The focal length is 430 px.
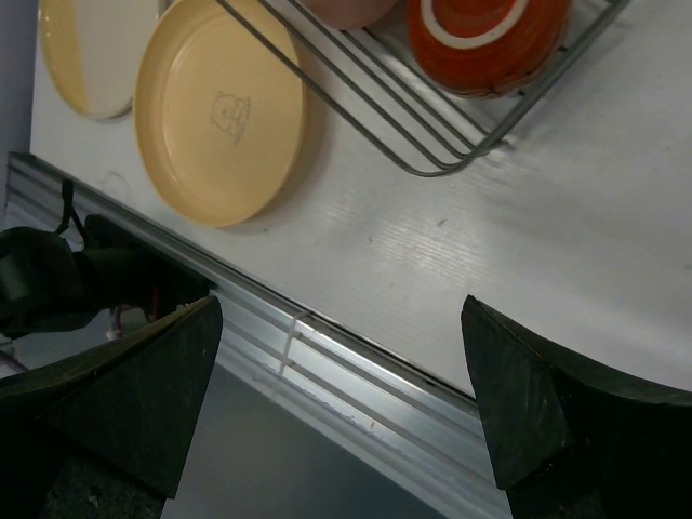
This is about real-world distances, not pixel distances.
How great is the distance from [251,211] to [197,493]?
0.345 m

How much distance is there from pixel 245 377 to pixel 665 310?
347 mm

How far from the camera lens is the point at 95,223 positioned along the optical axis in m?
0.487

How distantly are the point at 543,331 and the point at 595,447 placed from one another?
0.234m

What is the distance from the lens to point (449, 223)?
30.3cm

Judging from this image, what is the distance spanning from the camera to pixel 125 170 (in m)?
0.467

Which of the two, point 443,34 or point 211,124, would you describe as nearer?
point 443,34

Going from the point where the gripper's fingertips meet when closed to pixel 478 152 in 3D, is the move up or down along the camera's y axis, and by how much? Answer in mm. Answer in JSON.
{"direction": "up", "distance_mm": 87}

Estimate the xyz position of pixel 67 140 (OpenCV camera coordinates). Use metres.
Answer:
(-0.350, -0.143, 0.513)

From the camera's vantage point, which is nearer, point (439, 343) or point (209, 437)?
point (439, 343)

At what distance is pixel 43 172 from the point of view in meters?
0.546

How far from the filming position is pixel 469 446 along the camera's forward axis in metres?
0.314

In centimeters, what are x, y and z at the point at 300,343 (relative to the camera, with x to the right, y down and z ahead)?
(-4.9, 7.6, 37.8)

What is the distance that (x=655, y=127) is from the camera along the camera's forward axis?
0.239 meters

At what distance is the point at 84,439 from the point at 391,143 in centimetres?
27.7

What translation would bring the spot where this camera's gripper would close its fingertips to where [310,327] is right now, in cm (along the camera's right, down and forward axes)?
(-3.3, 4.2, 22.2)

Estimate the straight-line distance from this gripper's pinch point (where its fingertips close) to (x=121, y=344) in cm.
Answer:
7.0

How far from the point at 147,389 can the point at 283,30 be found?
0.308m

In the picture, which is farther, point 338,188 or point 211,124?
point 211,124

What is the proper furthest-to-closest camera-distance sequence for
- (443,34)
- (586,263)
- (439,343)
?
(439,343), (586,263), (443,34)

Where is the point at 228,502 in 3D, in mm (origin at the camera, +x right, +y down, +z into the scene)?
(-136, 264, 454)

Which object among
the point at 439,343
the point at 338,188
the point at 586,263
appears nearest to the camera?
the point at 586,263

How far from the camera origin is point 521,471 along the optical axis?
0.097 m

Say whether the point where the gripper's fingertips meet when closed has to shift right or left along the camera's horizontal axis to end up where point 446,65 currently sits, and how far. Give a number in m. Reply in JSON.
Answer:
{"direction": "right", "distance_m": 0.051}

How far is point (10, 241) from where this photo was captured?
13.40 inches

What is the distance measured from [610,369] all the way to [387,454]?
0.978 feet

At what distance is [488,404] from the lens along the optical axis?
121mm
